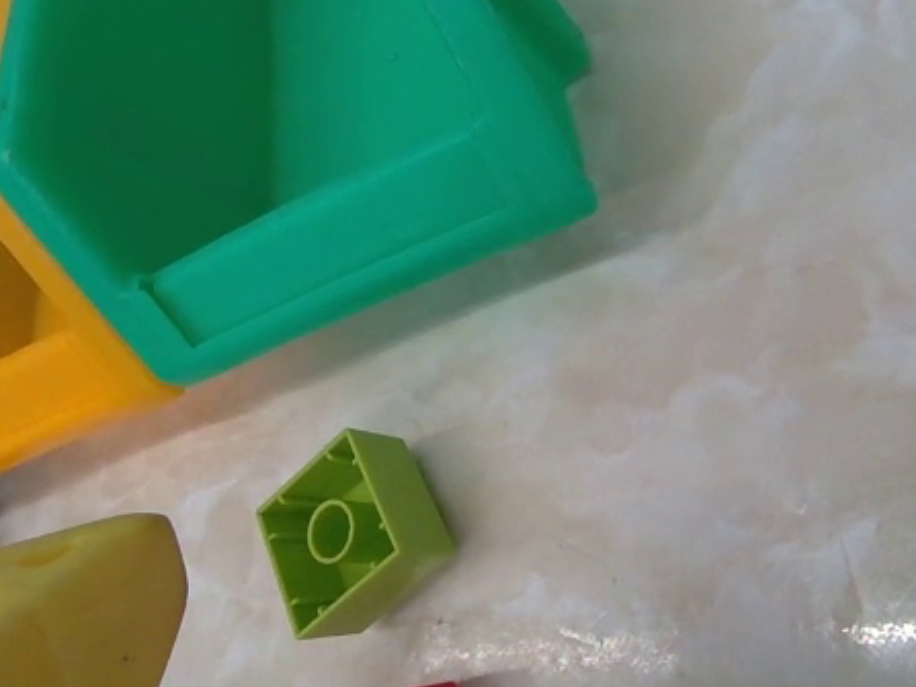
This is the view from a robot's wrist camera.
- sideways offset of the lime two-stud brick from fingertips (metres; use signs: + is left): +0.046
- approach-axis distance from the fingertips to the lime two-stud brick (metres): 0.059
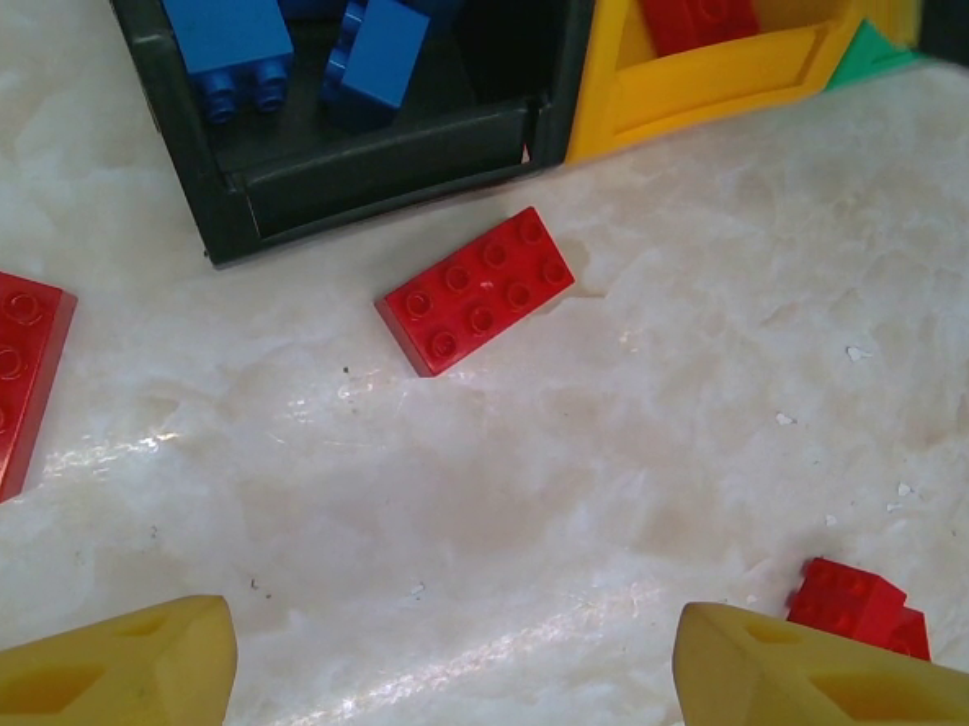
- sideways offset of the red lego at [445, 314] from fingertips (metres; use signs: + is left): +0.003
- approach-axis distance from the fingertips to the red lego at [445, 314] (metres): 0.140
